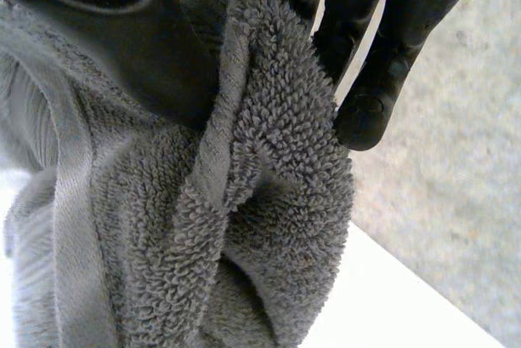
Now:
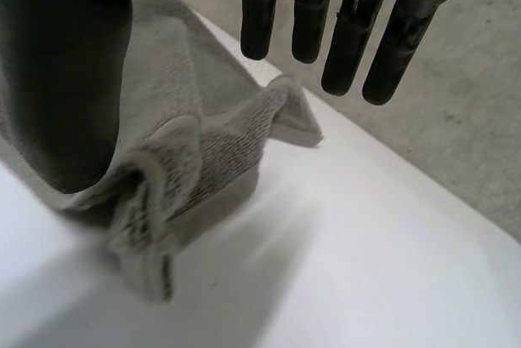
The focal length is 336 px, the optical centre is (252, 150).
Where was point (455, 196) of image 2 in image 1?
[464, 316]
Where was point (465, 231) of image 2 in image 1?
out of view
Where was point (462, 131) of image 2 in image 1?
[469, 251]
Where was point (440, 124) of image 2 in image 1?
[447, 242]
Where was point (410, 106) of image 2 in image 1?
[416, 221]
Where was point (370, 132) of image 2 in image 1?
[378, 241]
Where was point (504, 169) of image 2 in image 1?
[515, 295]
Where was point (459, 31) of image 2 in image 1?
[461, 157]
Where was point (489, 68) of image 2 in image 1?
[492, 194]
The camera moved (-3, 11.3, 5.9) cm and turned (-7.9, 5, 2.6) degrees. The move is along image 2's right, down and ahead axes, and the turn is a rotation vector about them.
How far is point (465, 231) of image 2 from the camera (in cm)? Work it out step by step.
In image 1: out of view, so can't triangulate
Estimated depth ≈ 51.7 cm
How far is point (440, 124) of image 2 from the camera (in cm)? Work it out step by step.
In image 1: (447, 242)
Lens distortion: small
Corrected for the turn = (447, 242) rotated by (7.9, -5, -2.6) degrees = (408, 183)
Disparity in y = 183 - 124 = 59 px
Pixels from centre = 183 - 150 = 33 px
Depth = (focal length · move down - pixels from centre · move ahead) / disparity = (336 · 11.3 - 33 · 5.9) / 59 = (3796.8 - 194.7) / 59 = 3602.1 / 59 = 61.1 cm
